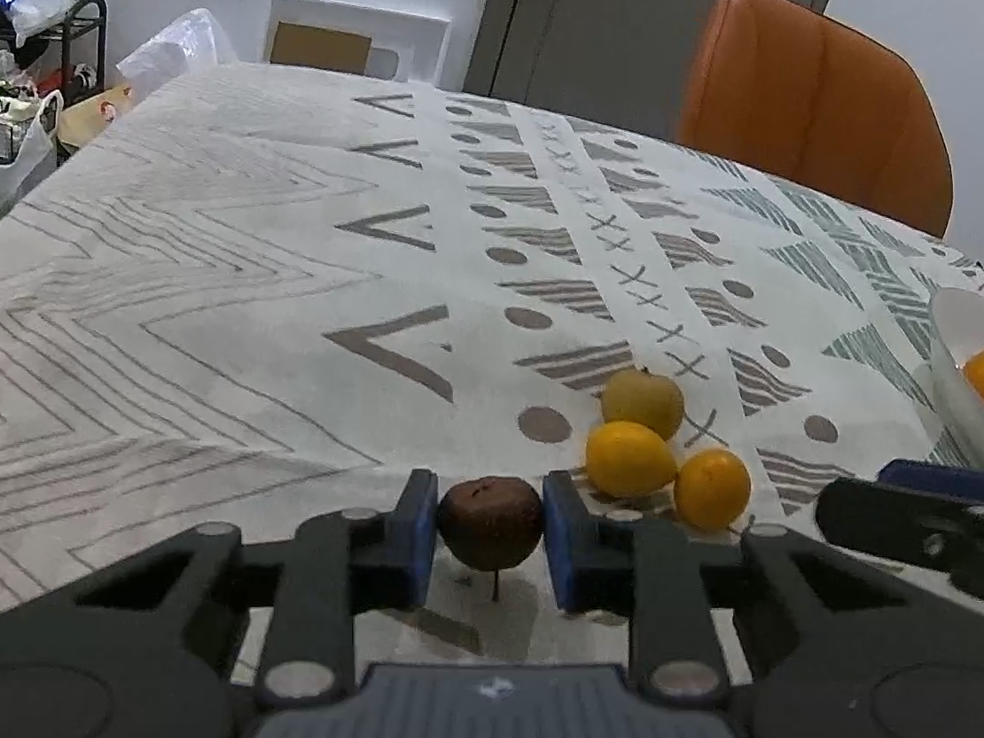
the dark brown fruit grip opening: 2 cm.
